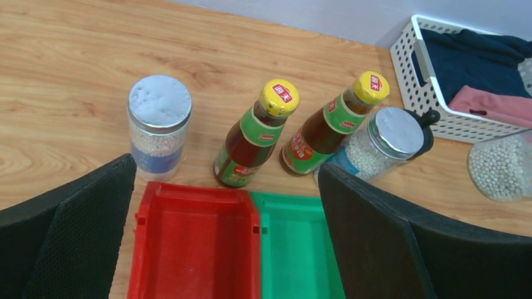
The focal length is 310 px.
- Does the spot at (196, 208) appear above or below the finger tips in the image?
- Below.
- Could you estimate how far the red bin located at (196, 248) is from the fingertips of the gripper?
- 10.0 inches.
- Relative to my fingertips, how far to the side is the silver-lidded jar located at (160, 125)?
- Left by 2.4 inches.
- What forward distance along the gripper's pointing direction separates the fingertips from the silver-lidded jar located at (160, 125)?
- 3.6 inches.
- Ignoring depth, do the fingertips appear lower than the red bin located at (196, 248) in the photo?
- No.
